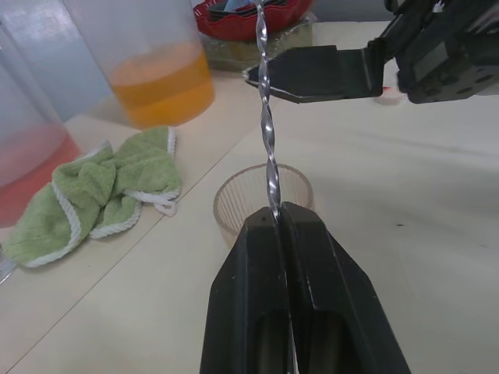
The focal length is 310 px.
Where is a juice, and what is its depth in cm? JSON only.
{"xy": [161, 87], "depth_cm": 43.6}
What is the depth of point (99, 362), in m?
0.245
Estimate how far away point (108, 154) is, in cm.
39.6
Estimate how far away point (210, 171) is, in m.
0.389
